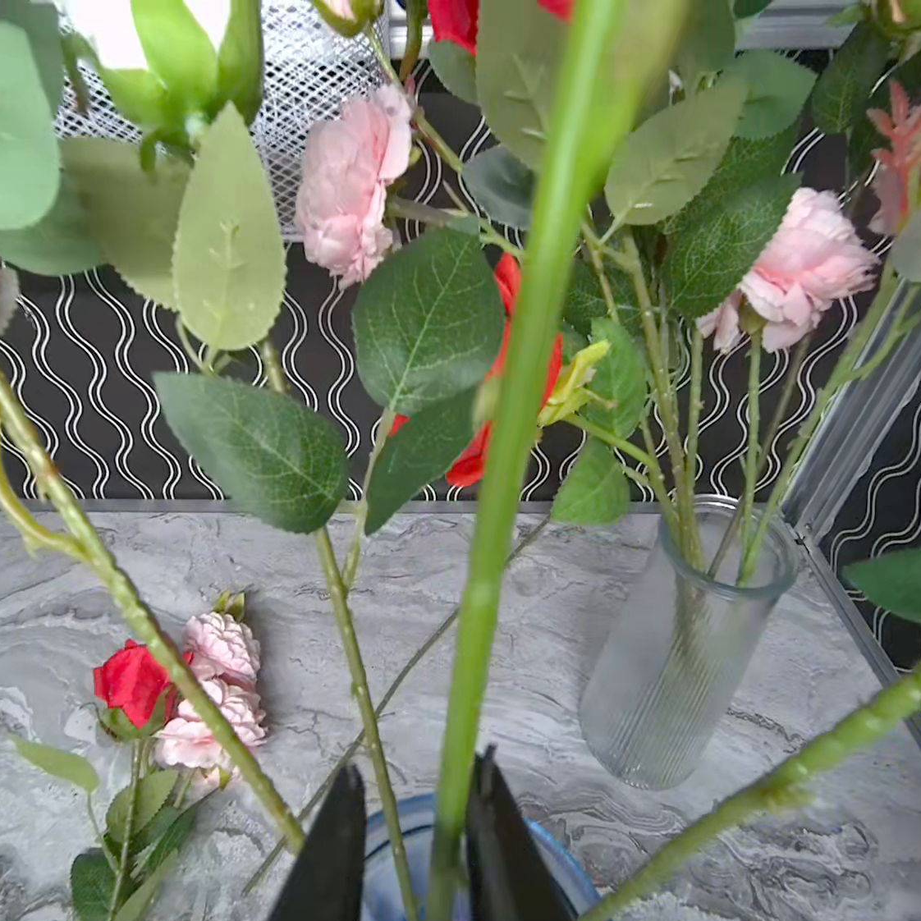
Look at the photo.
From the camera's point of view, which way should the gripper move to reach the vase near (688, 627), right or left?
Right.
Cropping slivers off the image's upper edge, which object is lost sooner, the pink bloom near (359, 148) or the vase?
The pink bloom.
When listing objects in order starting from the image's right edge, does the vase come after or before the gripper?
Before.
